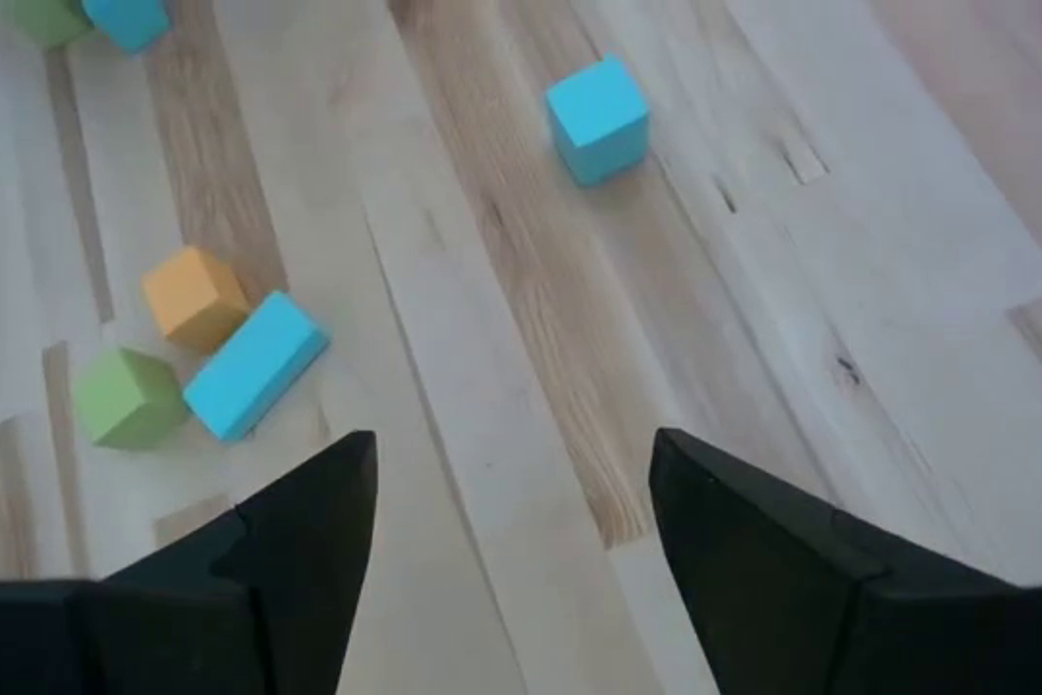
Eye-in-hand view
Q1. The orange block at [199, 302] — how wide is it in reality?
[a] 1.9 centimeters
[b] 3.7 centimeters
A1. b

